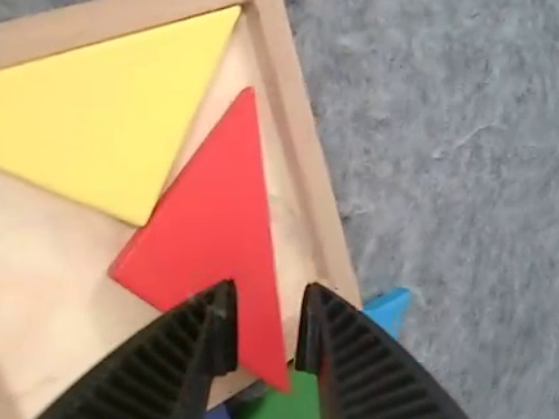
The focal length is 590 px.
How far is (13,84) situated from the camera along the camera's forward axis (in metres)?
0.14

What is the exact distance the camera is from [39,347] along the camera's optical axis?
160mm

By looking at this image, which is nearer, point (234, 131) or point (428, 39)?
point (234, 131)

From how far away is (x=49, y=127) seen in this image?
5.88 inches

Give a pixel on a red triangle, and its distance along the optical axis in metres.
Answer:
(202, 247), 0.179 metres

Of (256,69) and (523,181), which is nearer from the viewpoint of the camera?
(256,69)

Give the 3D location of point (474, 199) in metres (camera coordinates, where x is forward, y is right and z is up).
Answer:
(0.267, 0.088, 0.004)

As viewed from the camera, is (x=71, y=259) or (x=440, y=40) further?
(x=440, y=40)

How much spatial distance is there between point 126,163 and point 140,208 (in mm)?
13

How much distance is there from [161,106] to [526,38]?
0.625ft

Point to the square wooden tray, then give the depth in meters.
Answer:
(299, 129), 0.194 meters

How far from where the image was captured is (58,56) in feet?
0.49

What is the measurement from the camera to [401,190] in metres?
0.24

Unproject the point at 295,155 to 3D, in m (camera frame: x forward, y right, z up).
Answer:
(0.194, 0.005, 0.018)

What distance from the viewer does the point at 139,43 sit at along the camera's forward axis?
0.16 m

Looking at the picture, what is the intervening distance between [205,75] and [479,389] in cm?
20.5

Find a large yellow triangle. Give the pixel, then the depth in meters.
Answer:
(80, 110), 0.153 meters

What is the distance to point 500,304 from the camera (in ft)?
0.94

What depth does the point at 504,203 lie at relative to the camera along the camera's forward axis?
27.9 cm
